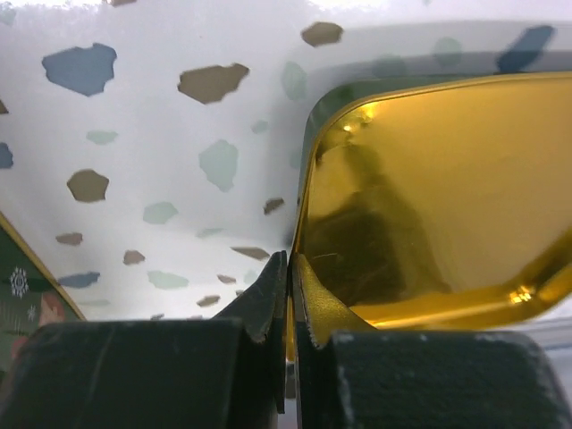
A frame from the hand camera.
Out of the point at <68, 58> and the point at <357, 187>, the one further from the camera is the point at <357, 187>.
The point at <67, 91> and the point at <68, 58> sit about 0.009 m from each other.
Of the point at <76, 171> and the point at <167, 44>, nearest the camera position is the point at <167, 44>.
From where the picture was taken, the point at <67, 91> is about 0.092 m away.
